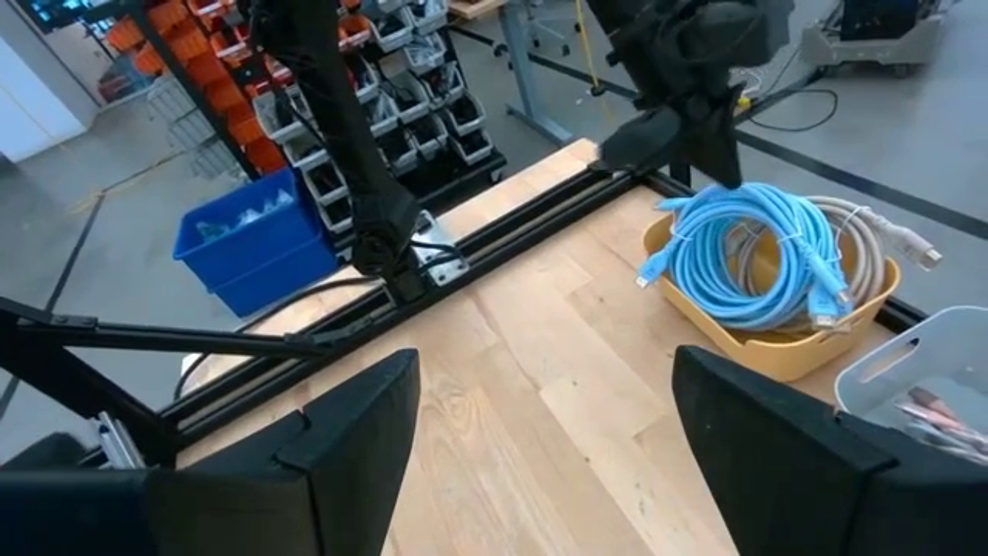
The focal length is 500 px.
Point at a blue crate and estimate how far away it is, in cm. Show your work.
Pixel: (227, 257)
Edge pixels: (182, 260), (298, 204)
Size in pixels = √((298 - 182)² + (260 - 204)²) = 129 px
Actual size ≈ 52.2 cm
Depth = focal length · actual size / size in pixels = 500 · 52.2 / 129 = 202.3 cm
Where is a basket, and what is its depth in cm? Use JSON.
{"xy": [783, 355], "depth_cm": 41.2}
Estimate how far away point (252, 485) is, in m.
0.05
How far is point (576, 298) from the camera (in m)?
0.61
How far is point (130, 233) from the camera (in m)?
3.37
